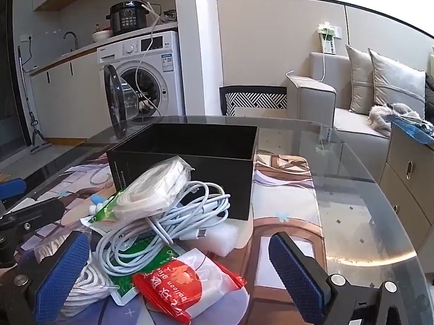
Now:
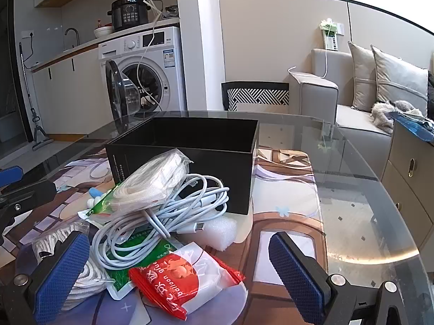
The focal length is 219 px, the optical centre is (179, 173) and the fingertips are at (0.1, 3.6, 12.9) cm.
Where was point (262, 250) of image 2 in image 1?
[262, 256]
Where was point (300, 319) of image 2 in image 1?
[301, 321]
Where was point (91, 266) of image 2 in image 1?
[95, 273]
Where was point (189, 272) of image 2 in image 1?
[192, 278]
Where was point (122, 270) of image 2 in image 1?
[126, 276]
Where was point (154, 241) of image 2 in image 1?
[157, 248]
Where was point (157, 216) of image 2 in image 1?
[160, 223]
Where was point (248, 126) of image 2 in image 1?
[248, 132]
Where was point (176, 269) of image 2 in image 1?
[180, 274]
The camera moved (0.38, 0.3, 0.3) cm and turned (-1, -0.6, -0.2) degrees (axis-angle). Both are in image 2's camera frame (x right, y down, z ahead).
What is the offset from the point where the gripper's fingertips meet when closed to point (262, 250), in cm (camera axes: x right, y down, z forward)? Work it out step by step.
In image 1: (262, 256)
Lens distortion: too large to triangulate
Estimated depth ≈ 18.3 cm
Right of the camera ≈ 7.7 cm
Down from the camera ≈ 7.1 cm
From the fingertips = (right, down, depth) − fingertips = (7.7, 7.1, 18.3) − (0.1, 3.6, 12.9) = (7.6, 3.5, 5.4) cm
Between the fingers? no
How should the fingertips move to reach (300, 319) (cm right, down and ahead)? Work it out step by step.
In image 1: (301, 321)
Lens distortion: too large to triangulate
Estimated depth ≈ 11.6 cm
Right of the camera ≈ 8.9 cm
Down from the camera ≈ 10.8 cm
From the fingertips = (right, down, depth) − fingertips = (8.9, 10.8, 11.6) − (0.1, 3.6, 12.9) = (8.8, 7.2, -1.3) cm
Between the fingers? no
